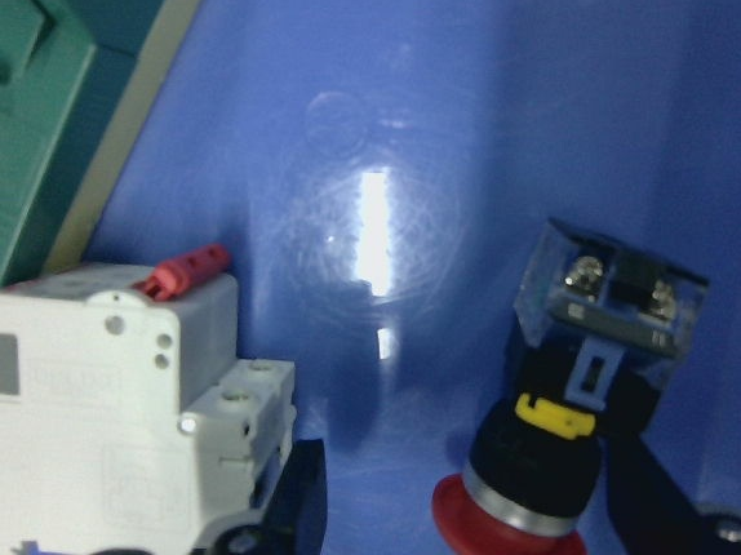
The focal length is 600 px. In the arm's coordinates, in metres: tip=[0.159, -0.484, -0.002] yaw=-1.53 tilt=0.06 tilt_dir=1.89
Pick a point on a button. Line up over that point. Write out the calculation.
Button: at (581, 376)
Where the gripper would land: (463, 462)
Error right in the image ≈ 0.024 m
Error up in the image ≈ 0.037 m
Image right, in the arm's axes = (cos(yaw), sin(yaw)) = (cos(-1.53), sin(-1.53)) = (0.041, -0.999)
Image up, in the arm's axes = (-sin(yaw), cos(yaw)) = (0.999, 0.041)
Move = error right × image right + error up × image up = 0.024 × (0.041, -0.999) + 0.037 × (0.999, 0.041) = (0.038, -0.022) m
New position = tip + move = (0.159, -0.484) + (0.038, -0.022) = (0.197, -0.506) m
Distance to move = √(0.038² + (-0.022)²) = 0.044 m
Lined up to begin with (within 0.02 m)? 0.044 ≥ 0.02, so no
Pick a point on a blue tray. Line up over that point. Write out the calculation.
Blue tray: at (389, 129)
Where the gripper would land: (463, 462)
Error right in the image ≈ -0.016 m
Error up in the image ≈ 0.088 m
Image right, in the arm's axes = (cos(yaw), sin(yaw)) = (cos(-1.53), sin(-1.53)) = (0.041, -0.999)
Image up, in the arm's axes = (-sin(yaw), cos(yaw)) = (0.999, 0.041)
Move = error right × image right + error up × image up = -0.016 × (0.041, -0.999) + 0.088 × (0.999, 0.041) = (0.087, 0.020) m
New position = tip + move = (0.159, -0.484) + (0.087, 0.020) = (0.246, -0.464) m
Distance to move = √(0.087² + 0.020²) = 0.089 m
Lined up to begin with (within 0.02 m)? 0.089 ≥ 0.02, so no
